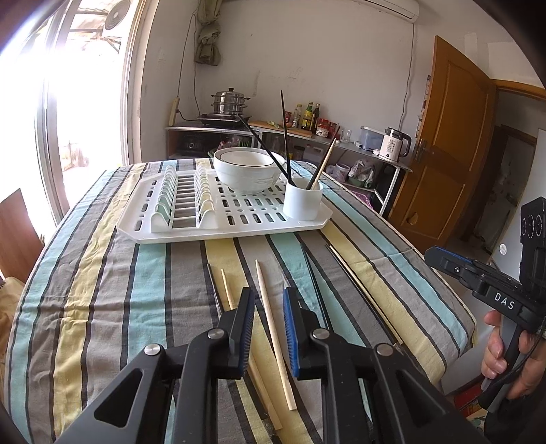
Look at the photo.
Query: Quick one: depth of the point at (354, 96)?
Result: 136.0 cm
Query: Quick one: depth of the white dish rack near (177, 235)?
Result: 29.1 cm
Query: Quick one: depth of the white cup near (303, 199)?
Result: 35.3 cm
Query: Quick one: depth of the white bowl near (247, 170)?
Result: 37.7 cm
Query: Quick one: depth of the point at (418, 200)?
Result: 140.4 cm
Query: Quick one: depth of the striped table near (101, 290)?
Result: 19.6 cm
